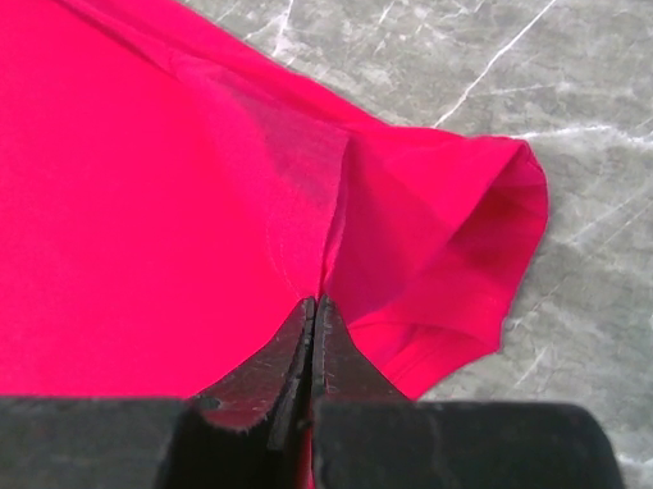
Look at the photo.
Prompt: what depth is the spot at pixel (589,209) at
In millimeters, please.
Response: Estimated at 287 mm.

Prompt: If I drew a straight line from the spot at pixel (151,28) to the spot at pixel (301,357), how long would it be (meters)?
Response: My estimate is 0.327 m.

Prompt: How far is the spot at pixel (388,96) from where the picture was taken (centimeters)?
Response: 31.9 cm from the camera.

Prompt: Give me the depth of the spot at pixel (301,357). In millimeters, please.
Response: Somewhere near 99 mm.

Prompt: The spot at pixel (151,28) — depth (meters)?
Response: 0.351 m.

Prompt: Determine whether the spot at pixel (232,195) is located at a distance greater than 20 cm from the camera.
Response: Yes.

